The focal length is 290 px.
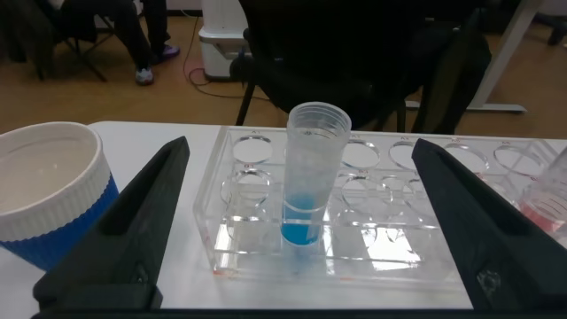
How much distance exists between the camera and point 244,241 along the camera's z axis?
0.722 feet

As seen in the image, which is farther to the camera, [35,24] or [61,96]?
[61,96]

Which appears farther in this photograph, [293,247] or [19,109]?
[19,109]

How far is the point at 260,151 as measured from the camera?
29.9 cm

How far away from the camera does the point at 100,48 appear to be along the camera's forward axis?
2287mm

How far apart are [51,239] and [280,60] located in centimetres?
80.4

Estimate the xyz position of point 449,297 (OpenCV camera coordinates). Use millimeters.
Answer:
(117, 95, 194)

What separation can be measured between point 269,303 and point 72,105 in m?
1.950

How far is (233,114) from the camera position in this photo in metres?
1.614

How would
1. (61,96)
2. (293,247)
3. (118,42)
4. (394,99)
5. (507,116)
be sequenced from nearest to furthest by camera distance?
(293,247) < (394,99) < (507,116) < (61,96) < (118,42)

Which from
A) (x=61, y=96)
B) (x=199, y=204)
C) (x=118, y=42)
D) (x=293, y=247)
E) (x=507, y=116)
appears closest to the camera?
(x=199, y=204)

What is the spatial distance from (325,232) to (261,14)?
0.683 meters

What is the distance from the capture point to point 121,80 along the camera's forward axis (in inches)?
74.35

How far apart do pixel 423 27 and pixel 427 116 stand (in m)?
0.277

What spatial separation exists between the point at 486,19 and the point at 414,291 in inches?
120.27

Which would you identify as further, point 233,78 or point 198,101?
point 233,78

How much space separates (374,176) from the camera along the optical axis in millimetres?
266

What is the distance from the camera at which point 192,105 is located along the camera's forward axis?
1.671 meters

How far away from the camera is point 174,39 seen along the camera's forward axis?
245.2 cm

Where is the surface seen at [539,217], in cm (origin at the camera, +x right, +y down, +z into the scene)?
(16.2, 3.6, 17.5)

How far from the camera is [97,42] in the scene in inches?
91.43

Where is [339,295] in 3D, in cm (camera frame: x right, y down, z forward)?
(4.2, 9.3, 19.4)

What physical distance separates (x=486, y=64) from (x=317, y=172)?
112.2 centimetres
